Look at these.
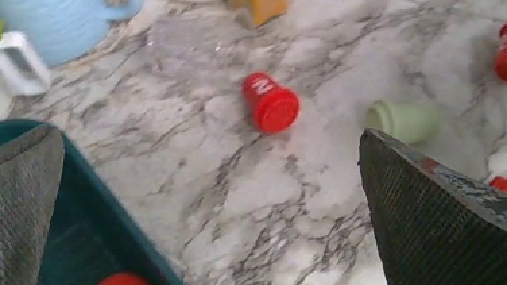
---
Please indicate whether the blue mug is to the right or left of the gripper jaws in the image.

left

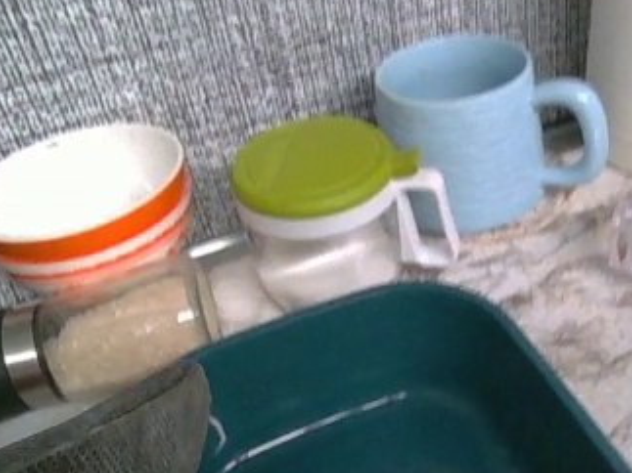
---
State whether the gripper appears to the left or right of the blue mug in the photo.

left

